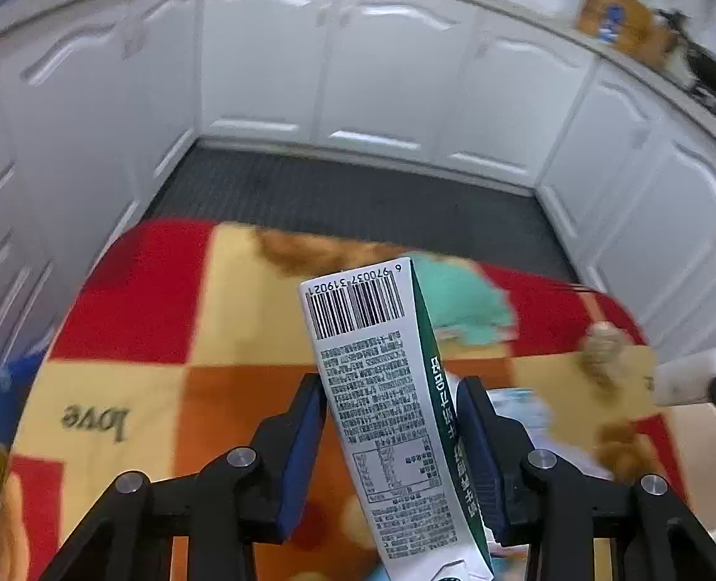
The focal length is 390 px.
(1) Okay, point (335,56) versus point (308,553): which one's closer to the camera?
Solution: point (308,553)
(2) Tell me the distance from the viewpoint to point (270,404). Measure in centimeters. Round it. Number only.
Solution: 25
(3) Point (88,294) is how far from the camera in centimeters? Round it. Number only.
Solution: 28
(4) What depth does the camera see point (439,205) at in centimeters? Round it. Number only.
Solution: 135
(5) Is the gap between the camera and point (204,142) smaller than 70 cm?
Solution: no
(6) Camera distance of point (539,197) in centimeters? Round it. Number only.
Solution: 144
